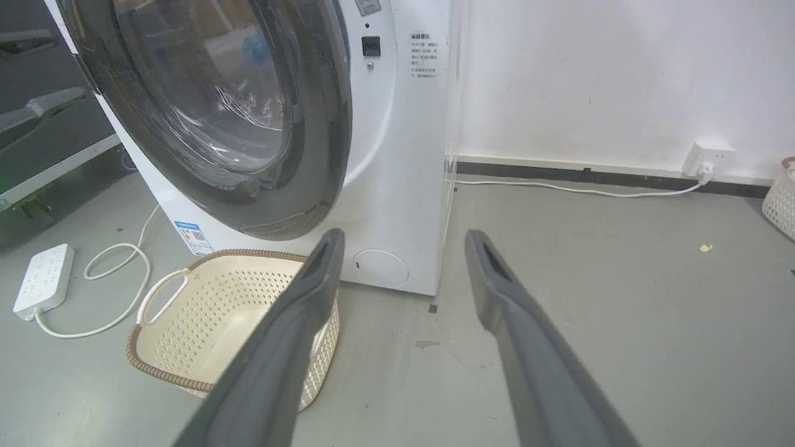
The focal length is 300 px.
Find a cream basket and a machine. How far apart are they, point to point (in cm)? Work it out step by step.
Cream basket: at (183, 343), depth ≈ 53.6 cm
Machine: at (238, 106), depth ≈ 49.4 cm
Gap across the image ≈ 42.9 cm
Depth gap = 53.6 − 49.4 = 4.2 cm
Straight-line distance = √(gap across the image² + depth gap²) = √(42.9² + 4.2²) = 43.1 cm
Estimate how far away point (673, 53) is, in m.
0.695
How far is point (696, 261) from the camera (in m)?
0.686
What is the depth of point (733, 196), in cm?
85.3
